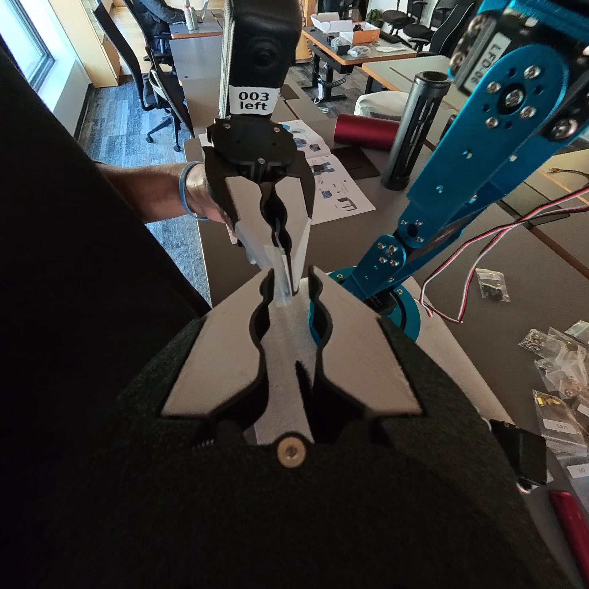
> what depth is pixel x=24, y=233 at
151 mm
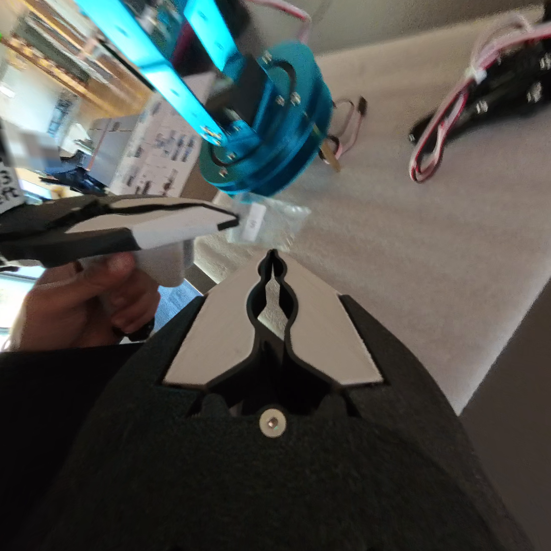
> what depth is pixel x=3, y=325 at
2107 mm
